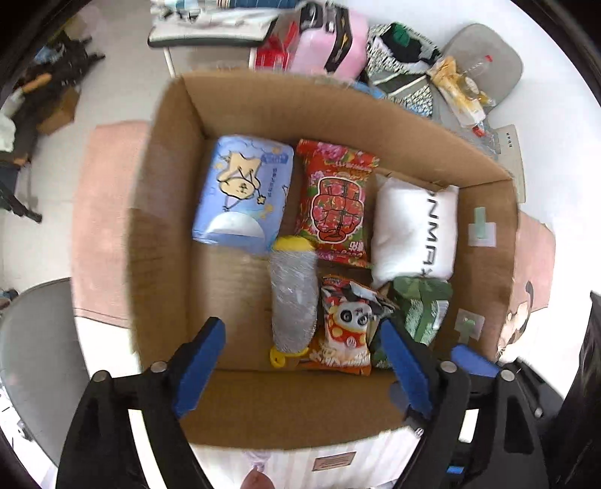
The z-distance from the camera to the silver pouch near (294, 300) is 17.9 cm.
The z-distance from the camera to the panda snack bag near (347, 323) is 21.4 cm.
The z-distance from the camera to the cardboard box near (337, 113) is 14.7 cm.
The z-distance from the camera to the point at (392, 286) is 20.9 cm.
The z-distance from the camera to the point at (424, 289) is 20.8 cm.
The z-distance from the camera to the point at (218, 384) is 19.2 cm.
